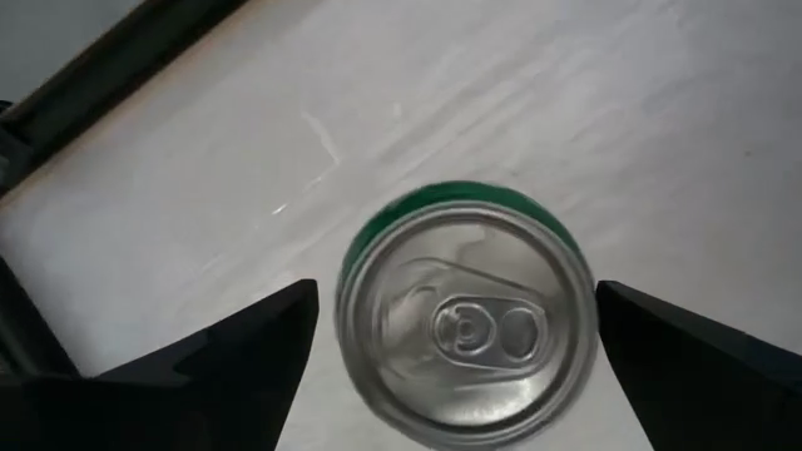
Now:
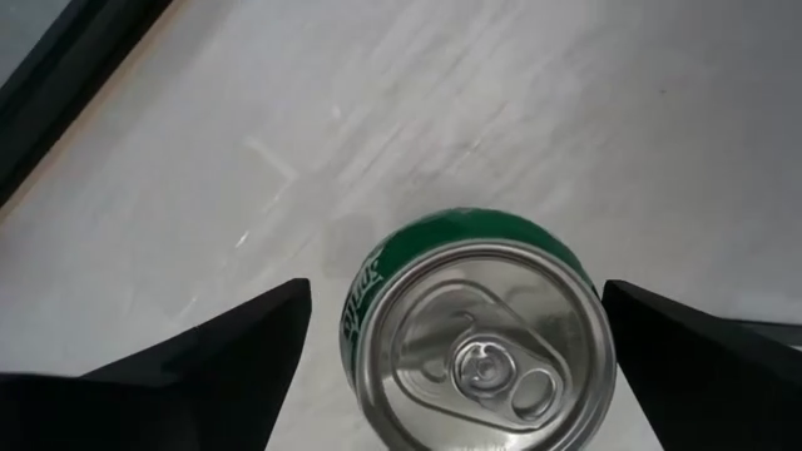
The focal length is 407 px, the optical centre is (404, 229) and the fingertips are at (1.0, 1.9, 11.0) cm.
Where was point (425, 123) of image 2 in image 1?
[485, 136]
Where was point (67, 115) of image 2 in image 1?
[150, 70]
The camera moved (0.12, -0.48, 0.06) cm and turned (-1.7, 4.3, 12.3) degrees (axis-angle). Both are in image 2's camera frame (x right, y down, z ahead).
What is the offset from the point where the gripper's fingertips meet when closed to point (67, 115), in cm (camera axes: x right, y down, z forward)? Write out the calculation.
Match in image 1: (150, 70)
Lens distortion: small
With the camera's turn undone = (150, 70) rotated by (1.7, -4.3, -12.3) degrees = (71, 112)
Parallax in x = 71 - 67 = 4 px, too small to triangulate
Depth: about 19.8 cm
Right of the camera: about -16.7 cm
Down from the camera: about -5.6 cm
Offset = (right, down, depth) - fingertips = (-16.7, -5.6, 19.8) - (1.0, 1.9, 11.0) = (-17.7, -7.5, 8.8) cm
Between the fingers? no
